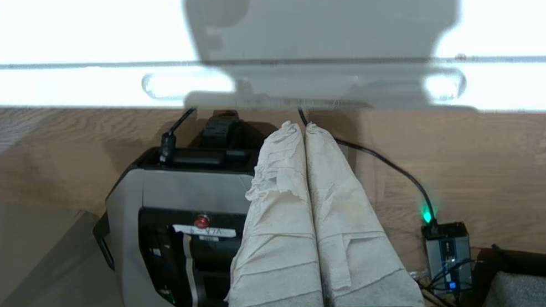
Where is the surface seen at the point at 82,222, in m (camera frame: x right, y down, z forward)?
(-0.592, 0.216, 1.096)

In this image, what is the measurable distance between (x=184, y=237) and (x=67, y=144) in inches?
20.42

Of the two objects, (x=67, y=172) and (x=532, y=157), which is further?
(x=67, y=172)

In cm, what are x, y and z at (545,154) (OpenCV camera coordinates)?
(55.7, 0.2, 72.1)

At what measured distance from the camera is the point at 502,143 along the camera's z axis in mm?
727

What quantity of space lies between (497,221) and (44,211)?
1270 mm

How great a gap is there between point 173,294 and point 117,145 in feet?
1.392

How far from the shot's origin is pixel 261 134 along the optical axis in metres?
0.791

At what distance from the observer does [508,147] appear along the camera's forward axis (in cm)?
72.9

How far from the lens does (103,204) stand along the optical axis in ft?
3.490

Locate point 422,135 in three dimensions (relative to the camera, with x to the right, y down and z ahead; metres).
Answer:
(0.318, -0.039, 0.755)

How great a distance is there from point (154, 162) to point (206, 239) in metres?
0.189

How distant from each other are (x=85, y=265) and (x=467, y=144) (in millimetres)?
1067

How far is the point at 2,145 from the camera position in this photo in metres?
1.053

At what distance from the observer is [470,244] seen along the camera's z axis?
87.8cm

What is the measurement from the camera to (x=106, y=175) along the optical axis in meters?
1.022

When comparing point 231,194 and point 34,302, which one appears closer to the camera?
point 231,194

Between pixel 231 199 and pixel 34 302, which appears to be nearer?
pixel 231 199

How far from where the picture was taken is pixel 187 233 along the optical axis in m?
0.720

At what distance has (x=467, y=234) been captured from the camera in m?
0.827

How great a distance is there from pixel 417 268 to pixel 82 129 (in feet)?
3.186
